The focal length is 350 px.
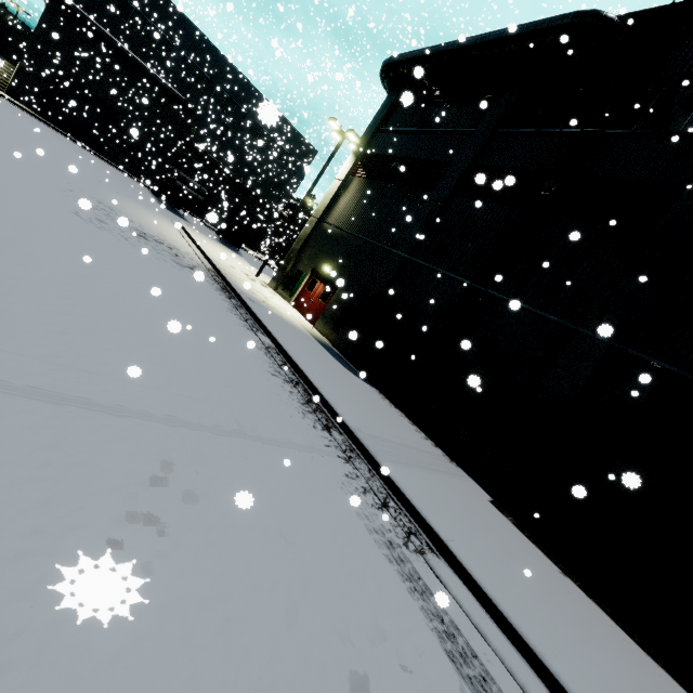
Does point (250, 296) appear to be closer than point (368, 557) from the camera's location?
No

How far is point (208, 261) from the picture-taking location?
53.9 feet

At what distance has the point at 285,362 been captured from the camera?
9.30 m

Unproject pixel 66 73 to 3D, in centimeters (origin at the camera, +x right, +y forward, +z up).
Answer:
(-2432, 3011, 2376)

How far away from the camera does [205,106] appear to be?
35.8 meters

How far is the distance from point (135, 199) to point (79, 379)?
22.3 metres

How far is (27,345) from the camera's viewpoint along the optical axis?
3.88 meters

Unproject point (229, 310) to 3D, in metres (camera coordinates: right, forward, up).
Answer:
(-3.72, 10.97, 1.15)

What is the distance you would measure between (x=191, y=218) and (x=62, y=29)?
16585mm

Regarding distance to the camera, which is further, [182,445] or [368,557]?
[368,557]

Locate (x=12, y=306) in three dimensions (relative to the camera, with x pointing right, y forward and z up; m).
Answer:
(-4.20, 4.35, 0.50)

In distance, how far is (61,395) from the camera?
3.53 metres

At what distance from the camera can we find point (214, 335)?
8.05m

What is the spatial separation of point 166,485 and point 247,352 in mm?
5207

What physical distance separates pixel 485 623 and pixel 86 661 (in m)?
4.34

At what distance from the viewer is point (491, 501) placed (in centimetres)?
866

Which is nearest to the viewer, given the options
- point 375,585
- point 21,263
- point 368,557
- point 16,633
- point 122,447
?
point 16,633

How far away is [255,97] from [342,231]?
1187 inches

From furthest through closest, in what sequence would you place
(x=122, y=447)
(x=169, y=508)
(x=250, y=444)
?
(x=250, y=444) → (x=122, y=447) → (x=169, y=508)

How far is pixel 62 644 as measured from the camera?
75.9 inches

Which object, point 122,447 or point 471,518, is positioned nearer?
point 122,447

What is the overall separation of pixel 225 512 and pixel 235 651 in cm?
123

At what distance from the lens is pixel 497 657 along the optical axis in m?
4.02
